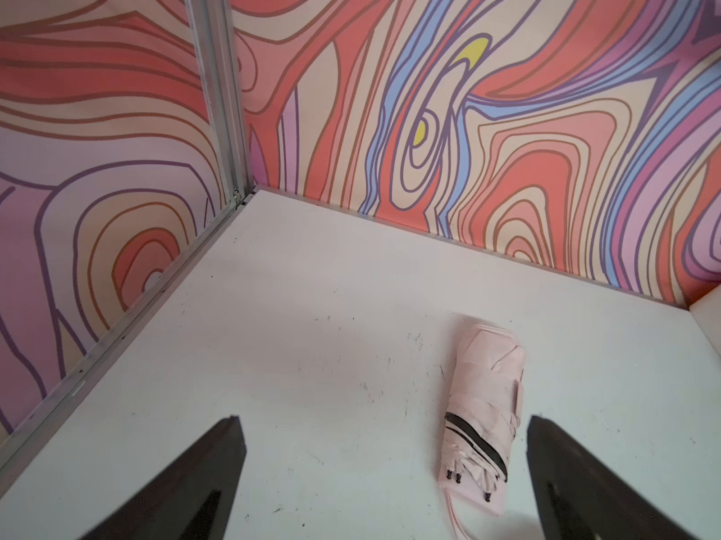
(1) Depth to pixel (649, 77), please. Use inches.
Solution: About 12.3 in.
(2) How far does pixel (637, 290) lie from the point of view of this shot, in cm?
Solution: About 47.6 cm.
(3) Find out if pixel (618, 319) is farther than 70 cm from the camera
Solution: No.
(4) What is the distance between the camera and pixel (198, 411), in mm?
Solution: About 276 mm.
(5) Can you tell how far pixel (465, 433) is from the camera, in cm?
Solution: About 25.3 cm.
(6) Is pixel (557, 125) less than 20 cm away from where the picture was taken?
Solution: No.
